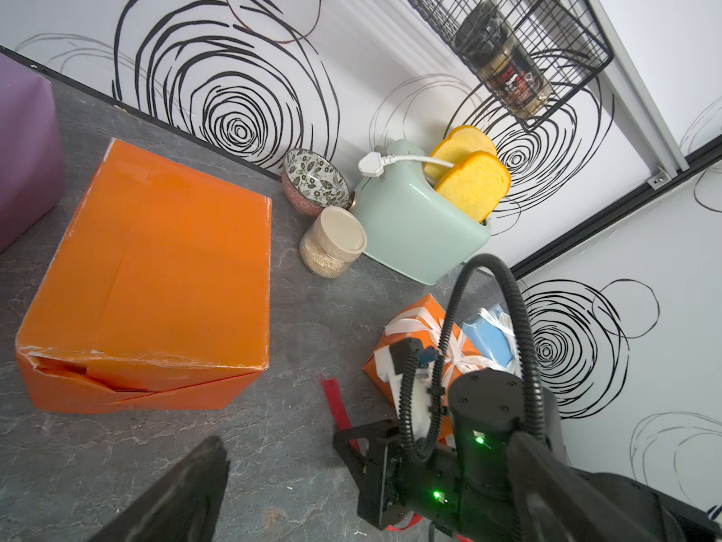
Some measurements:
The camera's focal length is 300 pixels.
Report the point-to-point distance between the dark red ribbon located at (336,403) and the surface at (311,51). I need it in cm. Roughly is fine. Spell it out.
forty-five centimetres
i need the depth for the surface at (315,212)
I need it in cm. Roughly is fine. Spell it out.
forty-seven centimetres
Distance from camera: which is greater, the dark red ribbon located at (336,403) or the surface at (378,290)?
the surface at (378,290)
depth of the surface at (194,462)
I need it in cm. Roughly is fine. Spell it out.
eight centimetres
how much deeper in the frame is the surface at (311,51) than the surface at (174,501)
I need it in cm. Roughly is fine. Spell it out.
thirty-six centimetres
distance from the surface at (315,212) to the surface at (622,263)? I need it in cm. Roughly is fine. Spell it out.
seventy centimetres
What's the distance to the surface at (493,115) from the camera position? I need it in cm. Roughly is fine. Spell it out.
fifty-two centimetres
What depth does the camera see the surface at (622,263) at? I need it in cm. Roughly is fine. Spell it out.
sixty-seven centimetres
